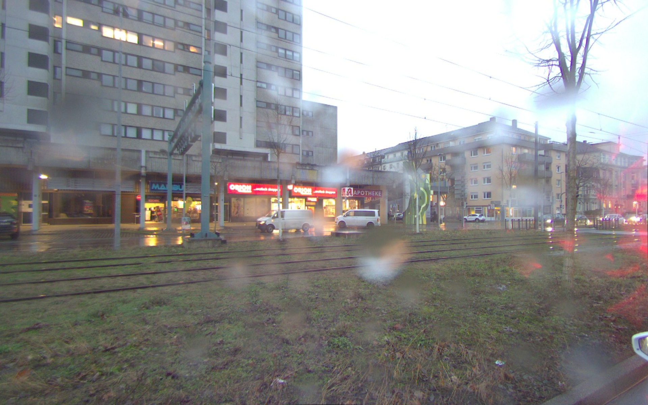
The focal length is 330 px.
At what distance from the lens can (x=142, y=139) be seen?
4046cm

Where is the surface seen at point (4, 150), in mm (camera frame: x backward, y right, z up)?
(-24552, -23787, 3854)

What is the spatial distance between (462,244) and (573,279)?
6.92 meters

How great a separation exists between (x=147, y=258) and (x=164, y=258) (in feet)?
2.07

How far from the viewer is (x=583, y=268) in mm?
7909

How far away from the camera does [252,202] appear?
136 ft

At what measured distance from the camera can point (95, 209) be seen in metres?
36.8

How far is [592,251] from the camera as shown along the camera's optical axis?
34.8 ft

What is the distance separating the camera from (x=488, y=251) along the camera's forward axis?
11009mm

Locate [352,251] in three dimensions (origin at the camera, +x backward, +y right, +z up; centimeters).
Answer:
(-1094, 87, -148)

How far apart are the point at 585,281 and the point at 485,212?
6377 cm

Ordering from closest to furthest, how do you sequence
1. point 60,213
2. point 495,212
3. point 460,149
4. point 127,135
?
point 60,213
point 127,135
point 495,212
point 460,149

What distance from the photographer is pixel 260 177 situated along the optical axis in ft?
135

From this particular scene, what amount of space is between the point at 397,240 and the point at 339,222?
20.3 metres

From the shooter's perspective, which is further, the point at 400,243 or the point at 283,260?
the point at 400,243

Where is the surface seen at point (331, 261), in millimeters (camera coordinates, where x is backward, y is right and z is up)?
(-8675, 124, -1413)

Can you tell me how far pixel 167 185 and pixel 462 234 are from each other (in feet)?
71.7

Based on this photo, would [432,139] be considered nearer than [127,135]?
No

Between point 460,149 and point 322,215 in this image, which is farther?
point 460,149

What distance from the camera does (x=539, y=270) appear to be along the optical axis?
754cm

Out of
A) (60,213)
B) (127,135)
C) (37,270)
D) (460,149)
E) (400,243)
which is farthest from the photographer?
(460,149)

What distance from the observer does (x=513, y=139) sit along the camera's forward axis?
62.7 meters

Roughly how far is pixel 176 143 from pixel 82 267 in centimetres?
1719
